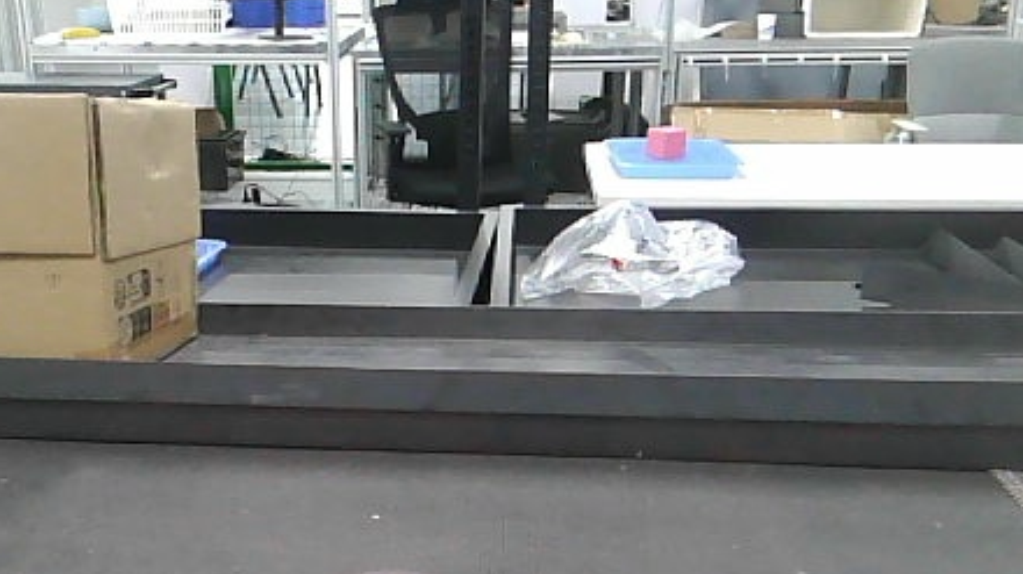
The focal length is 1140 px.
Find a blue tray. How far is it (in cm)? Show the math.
Pixel: (710, 159)
Edges: (612, 158), (738, 158)
Size in pixels = 738 - 612 = 126 px
True size ≈ 23.2 cm
Distance = focal length * true size / size in pixels = 1140 * 23.2 / 126 = 209.9 cm
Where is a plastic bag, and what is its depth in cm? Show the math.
Pixel: (617, 252)
Edges: (547, 247), (742, 262)
Size in pixels = sqrt((742 - 547)^2 + (262 - 247)^2) = 196 px
True size ≈ 27.1 cm
Distance = focal length * true size / size in pixels = 1140 * 27.1 / 196 = 157.6 cm
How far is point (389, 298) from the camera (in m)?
1.582
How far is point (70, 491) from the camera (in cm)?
90.3
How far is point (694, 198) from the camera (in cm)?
190.5
